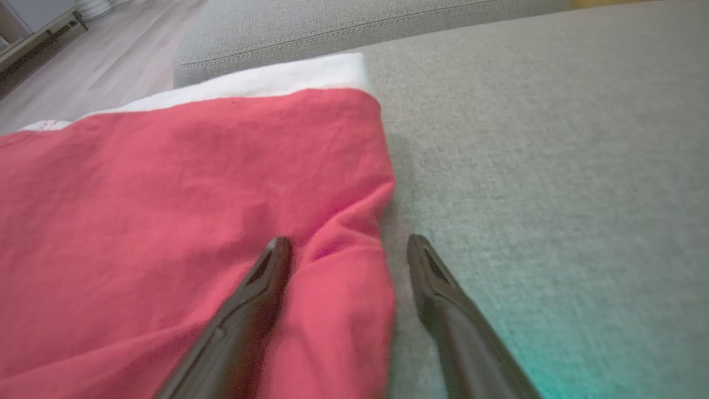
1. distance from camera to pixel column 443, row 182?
11.6 cm
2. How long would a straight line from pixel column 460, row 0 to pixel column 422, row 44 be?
20.2 cm
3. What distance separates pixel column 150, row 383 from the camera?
7.0 cm
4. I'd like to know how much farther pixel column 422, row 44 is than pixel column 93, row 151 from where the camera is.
11.1 cm
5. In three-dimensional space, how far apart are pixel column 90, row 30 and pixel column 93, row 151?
305.1 cm
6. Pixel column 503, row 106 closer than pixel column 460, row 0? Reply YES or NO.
YES
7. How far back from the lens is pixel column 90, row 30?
215.2 cm
